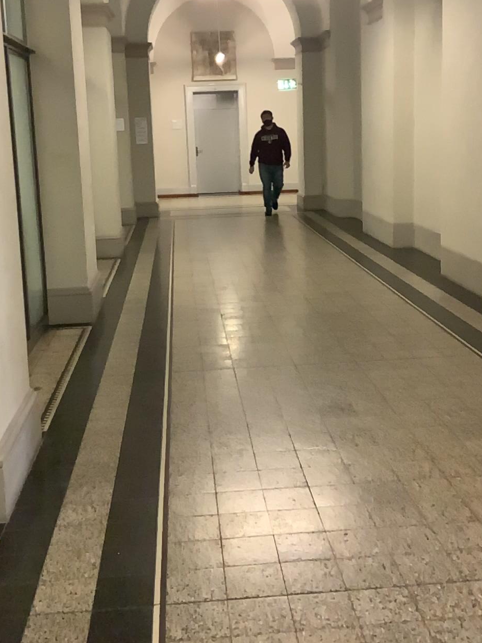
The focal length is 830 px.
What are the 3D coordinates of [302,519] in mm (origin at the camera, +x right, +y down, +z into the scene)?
(240, 770, 3345)

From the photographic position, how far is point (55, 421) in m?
4.48

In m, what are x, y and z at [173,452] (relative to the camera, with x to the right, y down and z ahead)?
(-0.32, 0.62, 4.03)

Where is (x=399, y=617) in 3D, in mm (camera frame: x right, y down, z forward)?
(497, 919, 2698)

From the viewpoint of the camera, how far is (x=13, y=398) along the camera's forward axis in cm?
378

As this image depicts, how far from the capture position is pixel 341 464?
3.84 meters

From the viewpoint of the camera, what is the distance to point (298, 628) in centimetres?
266

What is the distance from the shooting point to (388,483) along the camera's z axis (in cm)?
362

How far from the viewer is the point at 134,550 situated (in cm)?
314

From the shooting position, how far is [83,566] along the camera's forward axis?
3.05 meters

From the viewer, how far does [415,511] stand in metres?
3.36

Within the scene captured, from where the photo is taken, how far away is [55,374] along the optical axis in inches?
185
